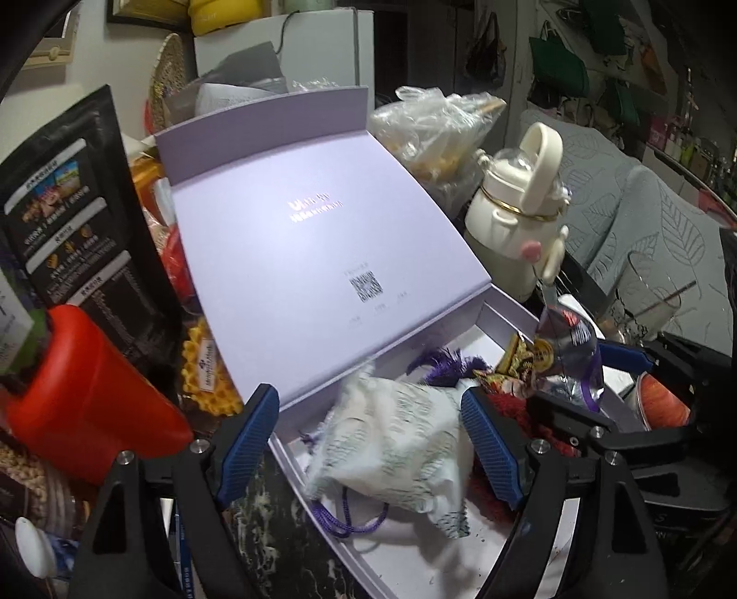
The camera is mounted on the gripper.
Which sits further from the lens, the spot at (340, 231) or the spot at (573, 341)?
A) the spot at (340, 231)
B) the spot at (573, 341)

A

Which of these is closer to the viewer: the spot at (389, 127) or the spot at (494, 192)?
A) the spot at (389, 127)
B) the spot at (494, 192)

B

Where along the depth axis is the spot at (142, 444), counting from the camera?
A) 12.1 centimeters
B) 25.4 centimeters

A

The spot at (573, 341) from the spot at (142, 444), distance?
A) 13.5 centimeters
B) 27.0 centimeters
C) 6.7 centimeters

B

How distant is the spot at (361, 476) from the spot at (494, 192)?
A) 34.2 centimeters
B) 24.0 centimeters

B

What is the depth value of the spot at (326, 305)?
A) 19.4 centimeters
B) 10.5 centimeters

A

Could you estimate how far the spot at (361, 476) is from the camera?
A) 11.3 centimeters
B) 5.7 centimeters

A

